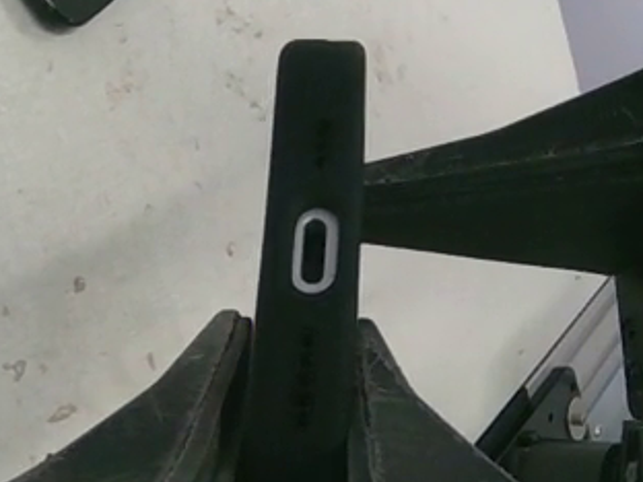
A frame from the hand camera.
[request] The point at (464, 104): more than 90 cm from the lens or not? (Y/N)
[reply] N
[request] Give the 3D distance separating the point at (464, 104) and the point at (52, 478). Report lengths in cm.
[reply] about 48.8 cm
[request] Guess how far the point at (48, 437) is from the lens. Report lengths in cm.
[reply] about 30.2 cm
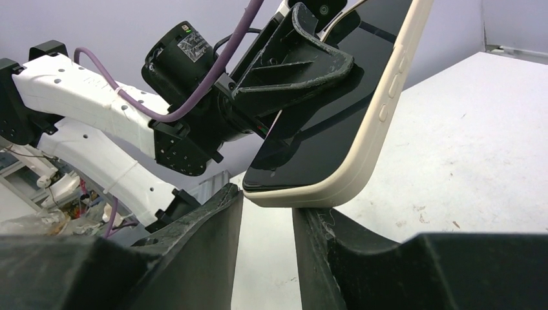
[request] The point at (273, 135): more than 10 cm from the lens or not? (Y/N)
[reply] Y
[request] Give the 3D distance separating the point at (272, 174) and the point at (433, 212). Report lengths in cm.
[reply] about 36.8 cm
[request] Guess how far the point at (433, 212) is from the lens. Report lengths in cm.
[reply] about 40.0 cm
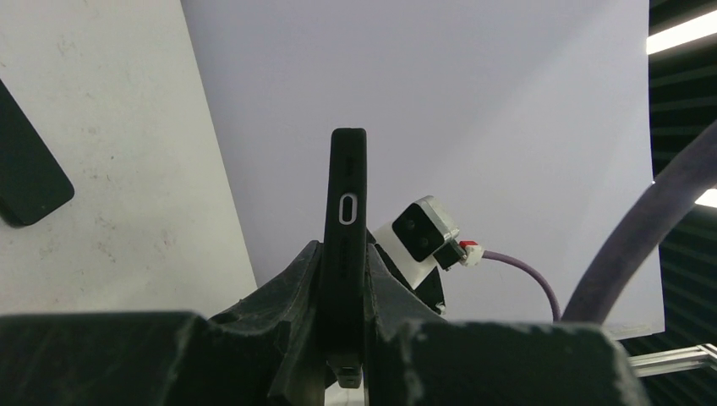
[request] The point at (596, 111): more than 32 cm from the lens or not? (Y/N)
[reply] Y
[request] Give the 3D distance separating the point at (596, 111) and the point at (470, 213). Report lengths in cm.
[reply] about 34.7 cm
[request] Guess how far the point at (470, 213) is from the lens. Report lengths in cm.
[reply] about 80.9 cm
